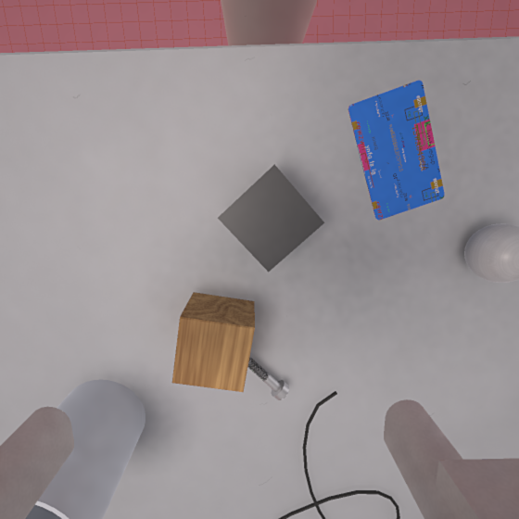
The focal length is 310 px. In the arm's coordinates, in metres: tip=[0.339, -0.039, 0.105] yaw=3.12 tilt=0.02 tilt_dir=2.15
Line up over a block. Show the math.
Block: pixel (214, 342)
Where the gripper would land: (242, 290)
Offset right in the picture ≈ -0.018 m
Offset up in the picture ≈ -0.018 m
Picture right, in the arm's axes = (cos(yaw), sin(yaw)) = (cos(3.12), sin(3.12)) = (-1.000, 0.022)
Picture up, in the arm's axes = (-sin(yaw), cos(yaw)) = (-0.022, -1.000)
Move = offset right * picture right + offset up * picture up = -0.018 * (-1.000, 0.022) + (-0.018) * (-0.022, -1.000) = (0.018, 0.018) m
New position = tip + move = (0.339, -0.039) + (0.018, 0.018) = (0.357, -0.021) m
Distance to move = sqrt(0.018^2 + 0.018^2) = 0.025 m
Lined up already (within 0.02 m)? 0.025 >= 0.02, so no
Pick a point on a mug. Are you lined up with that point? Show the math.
Mug: pixel (95, 451)
Where the gripper would land: (242, 290)
Offset right in the picture ≈ -0.098 m
Offset up in the picture ≈ -0.089 m
Picture right, in the arm's axes = (cos(yaw), sin(yaw)) = (cos(3.12), sin(3.12)) = (-1.000, 0.022)
Picture up, in the arm's axes = (-sin(yaw), cos(yaw)) = (-0.022, -1.000)
Move = offset right * picture right + offset up * picture up = -0.098 * (-1.000, 0.022) + (-0.089) * (-0.022, -1.000) = (0.100, 0.087) m
New position = tip + move = (0.339, -0.039) + (0.100, 0.087) = (0.439, 0.048) m
Distance to move = sqrt(0.100^2 + 0.087^2) = 0.133 m
Lined up (within 0.02 m)? 0.133 >= 0.02, so no
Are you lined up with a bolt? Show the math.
Bolt: pixel (269, 379)
Where the gripper would land: (242, 290)
Offset right in the picture ≈ 0.021 m
Offset up in the picture ≈ -0.075 m
Picture right, in the arm's axes = (cos(yaw), sin(yaw)) = (cos(3.12), sin(3.12)) = (-1.000, 0.022)
Picture up, in the arm's axes = (-sin(yaw), cos(yaw)) = (-0.022, -1.000)
Move = offset right * picture right + offset up * picture up = 0.021 * (-1.000, 0.022) + (-0.075) * (-0.022, -1.000) = (-0.019, 0.075) m
New position = tip + move = (0.339, -0.039) + (-0.019, 0.075) = (0.320, 0.036) m
Distance to move = sqrt((-0.019)^2 + 0.075^2) = 0.077 m
Lined up (within 0.02 m)? 0.077 >= 0.02, so no
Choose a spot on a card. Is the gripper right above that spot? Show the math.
Card: pixel (397, 149)
Where the gripper would land: (242, 290)
Offset right in the picture ≈ 0.116 m
Offset up in the picture ≈ 0.107 m
Picture right, in the arm's axes = (cos(yaw), sin(yaw)) = (cos(3.12), sin(3.12)) = (-1.000, 0.022)
Picture up, in the arm's axes = (-sin(yaw), cos(yaw)) = (-0.022, -1.000)
Move = offset right * picture right + offset up * picture up = 0.116 * (-1.000, 0.022) + 0.107 * (-0.022, -1.000) = (-0.118, -0.104) m
New position = tip + move = (0.339, -0.039) + (-0.118, -0.104) = (0.221, -0.143) m
Distance to move = sqrt((-0.118)^2 + (-0.104)^2) = 0.157 m
Lined up (within 0.02 m)? 0.157 >= 0.02, so no
